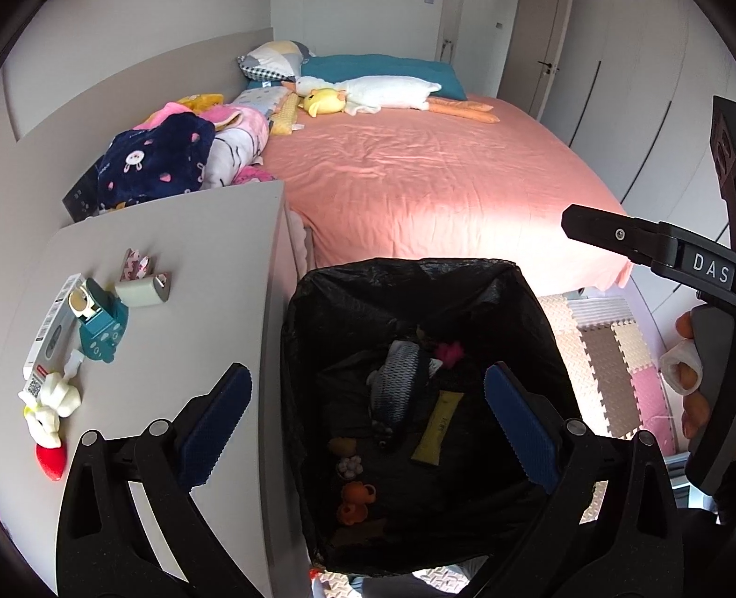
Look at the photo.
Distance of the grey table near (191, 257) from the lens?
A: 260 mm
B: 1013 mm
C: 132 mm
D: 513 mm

A

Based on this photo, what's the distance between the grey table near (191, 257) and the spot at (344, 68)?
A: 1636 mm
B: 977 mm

A

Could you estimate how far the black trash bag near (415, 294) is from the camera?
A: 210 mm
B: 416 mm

B

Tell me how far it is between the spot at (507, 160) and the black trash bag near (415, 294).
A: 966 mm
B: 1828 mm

A

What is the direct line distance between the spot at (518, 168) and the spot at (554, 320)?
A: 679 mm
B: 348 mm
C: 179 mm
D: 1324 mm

A

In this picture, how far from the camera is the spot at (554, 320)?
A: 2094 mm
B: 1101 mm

B

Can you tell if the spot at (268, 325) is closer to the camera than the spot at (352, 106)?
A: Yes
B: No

A

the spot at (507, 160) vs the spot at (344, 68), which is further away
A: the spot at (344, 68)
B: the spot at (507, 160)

A

